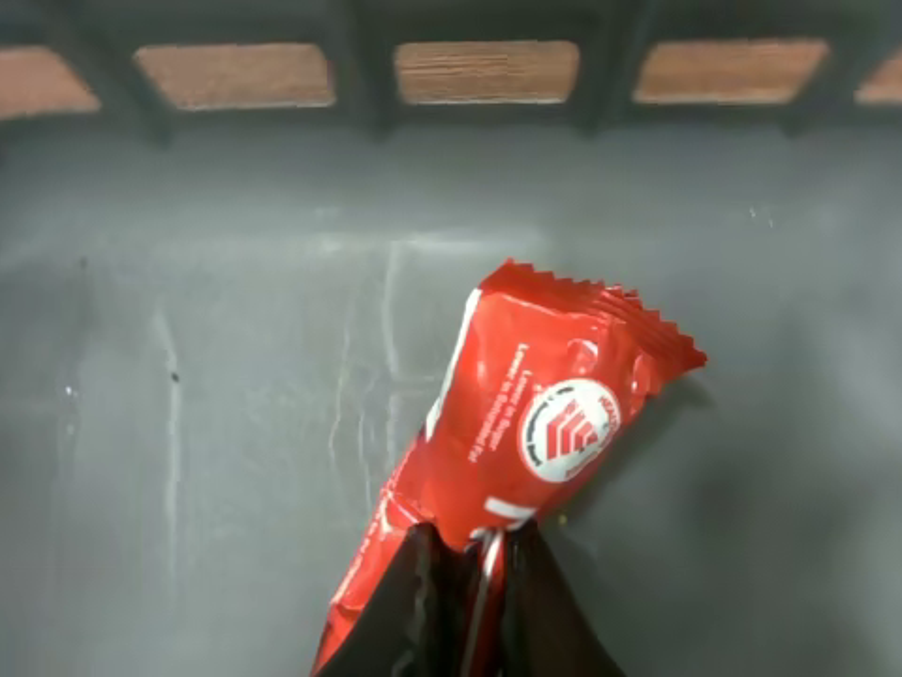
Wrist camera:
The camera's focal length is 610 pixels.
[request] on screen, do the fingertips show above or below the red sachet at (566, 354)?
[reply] below
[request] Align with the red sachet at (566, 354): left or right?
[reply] right
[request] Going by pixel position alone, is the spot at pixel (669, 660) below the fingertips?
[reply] yes
